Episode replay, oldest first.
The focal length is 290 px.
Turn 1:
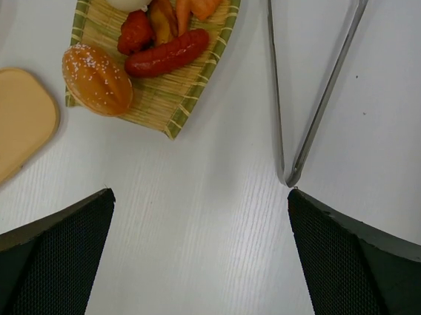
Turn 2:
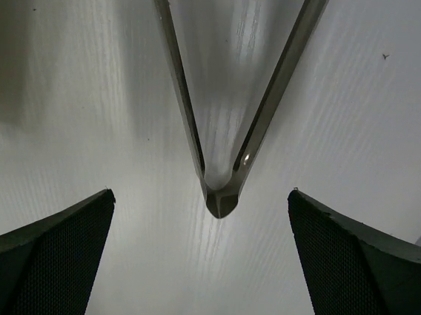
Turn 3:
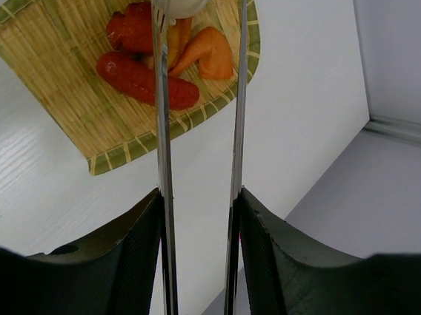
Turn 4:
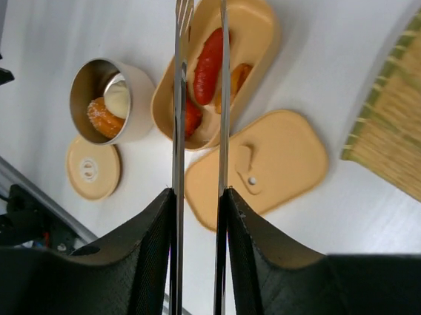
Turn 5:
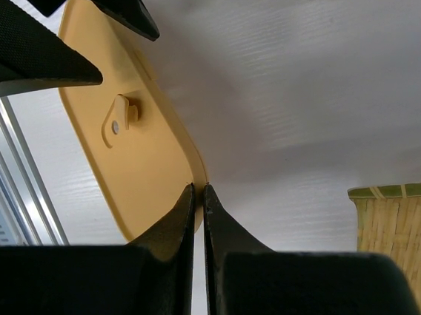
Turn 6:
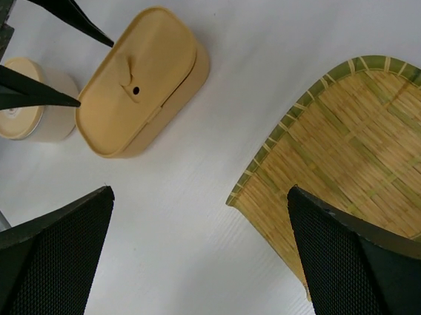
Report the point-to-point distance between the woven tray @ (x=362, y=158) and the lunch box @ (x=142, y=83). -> 24.9 cm
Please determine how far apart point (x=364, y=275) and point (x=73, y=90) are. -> 44.3 cm
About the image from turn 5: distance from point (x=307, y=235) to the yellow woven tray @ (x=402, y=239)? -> 6.2 cm
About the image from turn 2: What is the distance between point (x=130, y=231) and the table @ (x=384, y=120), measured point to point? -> 18.6 cm
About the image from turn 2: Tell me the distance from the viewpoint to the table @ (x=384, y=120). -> 16.8 cm
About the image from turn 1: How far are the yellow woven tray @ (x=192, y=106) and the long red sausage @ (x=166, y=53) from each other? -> 6.0 cm
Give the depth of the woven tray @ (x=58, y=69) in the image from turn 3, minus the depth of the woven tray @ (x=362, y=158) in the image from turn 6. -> -7.9 cm
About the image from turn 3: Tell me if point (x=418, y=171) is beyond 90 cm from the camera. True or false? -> False
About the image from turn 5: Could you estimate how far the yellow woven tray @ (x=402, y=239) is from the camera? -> 16.5 cm
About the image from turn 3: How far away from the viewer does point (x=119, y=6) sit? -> 22.3 cm
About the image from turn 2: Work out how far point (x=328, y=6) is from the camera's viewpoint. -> 13.0 cm
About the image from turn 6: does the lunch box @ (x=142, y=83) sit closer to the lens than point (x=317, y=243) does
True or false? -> False
